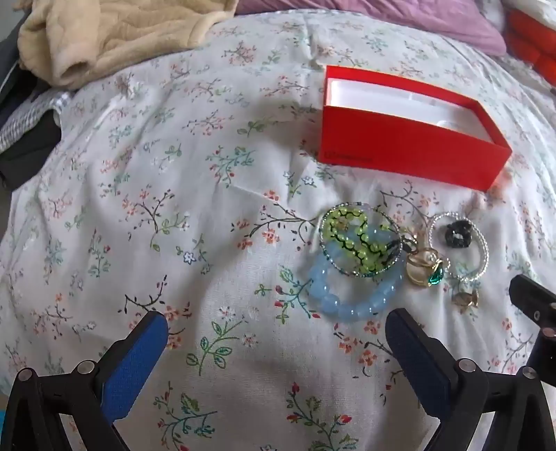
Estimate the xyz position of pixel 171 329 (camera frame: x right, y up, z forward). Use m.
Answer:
(-0.070, -0.063, 0.147)

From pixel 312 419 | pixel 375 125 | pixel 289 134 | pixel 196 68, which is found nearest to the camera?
pixel 312 419

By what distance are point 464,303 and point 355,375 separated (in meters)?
0.096

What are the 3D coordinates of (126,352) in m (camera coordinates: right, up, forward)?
(-0.053, -0.041, 0.070)

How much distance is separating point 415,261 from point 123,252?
225 millimetres

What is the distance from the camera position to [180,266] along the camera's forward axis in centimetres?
17.0

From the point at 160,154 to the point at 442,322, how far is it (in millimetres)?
293

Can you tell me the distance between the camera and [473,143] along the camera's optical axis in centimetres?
15.5

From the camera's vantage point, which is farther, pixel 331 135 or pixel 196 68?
pixel 196 68

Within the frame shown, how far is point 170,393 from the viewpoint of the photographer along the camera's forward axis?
121 mm

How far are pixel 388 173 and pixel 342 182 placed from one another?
4.5cm

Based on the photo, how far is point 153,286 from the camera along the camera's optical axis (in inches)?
6.43

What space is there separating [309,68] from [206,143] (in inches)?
8.08

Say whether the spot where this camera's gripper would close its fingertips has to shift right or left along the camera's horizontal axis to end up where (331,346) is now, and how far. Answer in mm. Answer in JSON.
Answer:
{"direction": "right", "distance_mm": 31}

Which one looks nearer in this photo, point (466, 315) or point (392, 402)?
point (392, 402)

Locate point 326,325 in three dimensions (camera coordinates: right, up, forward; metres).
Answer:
(0.029, -0.056, 0.144)

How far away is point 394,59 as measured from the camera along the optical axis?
0.313 meters

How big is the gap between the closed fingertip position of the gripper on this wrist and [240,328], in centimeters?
3.4

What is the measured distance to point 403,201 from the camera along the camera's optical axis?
18.6cm

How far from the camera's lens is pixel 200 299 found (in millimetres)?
155

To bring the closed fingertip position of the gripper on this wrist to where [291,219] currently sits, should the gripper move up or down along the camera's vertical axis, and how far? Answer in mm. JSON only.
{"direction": "up", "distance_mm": 45}

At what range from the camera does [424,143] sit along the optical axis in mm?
172

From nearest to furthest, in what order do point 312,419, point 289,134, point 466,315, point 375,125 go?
point 312,419 → point 466,315 → point 375,125 → point 289,134

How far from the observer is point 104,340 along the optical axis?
0.144 meters

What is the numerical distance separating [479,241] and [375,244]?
10.1cm

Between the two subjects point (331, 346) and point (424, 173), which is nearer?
point (331, 346)

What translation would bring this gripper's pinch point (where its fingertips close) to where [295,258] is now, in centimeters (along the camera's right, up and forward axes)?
(1.2, 1.8, 3.7)
